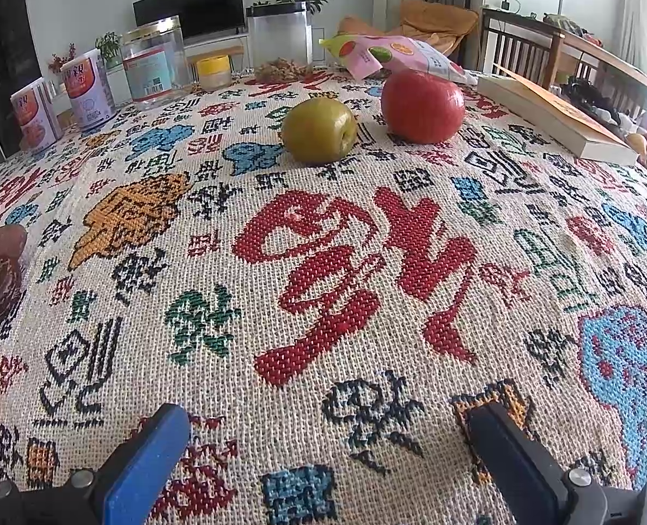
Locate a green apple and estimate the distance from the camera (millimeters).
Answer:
(319, 130), 204 millimeters

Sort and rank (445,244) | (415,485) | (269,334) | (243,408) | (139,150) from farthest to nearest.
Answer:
(139,150), (445,244), (269,334), (243,408), (415,485)

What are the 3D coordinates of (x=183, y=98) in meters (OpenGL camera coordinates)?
(-0.195, 0.238, -0.405)

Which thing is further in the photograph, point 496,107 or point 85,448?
point 496,107

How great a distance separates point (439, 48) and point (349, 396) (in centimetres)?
187.9

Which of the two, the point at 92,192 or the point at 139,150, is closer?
the point at 92,192

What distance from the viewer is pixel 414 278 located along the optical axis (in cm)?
15.2

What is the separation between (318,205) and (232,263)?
0.205ft

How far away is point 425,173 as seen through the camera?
8.34 inches

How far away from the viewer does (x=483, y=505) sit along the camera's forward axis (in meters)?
0.08

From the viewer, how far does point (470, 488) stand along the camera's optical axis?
85mm

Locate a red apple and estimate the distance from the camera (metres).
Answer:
(422,105), 0.226 metres

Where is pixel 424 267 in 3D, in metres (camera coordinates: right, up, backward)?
(0.049, -0.002, -0.157)

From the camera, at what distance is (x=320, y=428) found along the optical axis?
10.4 centimetres

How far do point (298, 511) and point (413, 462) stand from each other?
4.1cm

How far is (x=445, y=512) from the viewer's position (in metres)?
0.08

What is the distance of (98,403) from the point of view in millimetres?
109

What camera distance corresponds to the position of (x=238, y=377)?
0.12 metres

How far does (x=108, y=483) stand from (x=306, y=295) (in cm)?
10.9
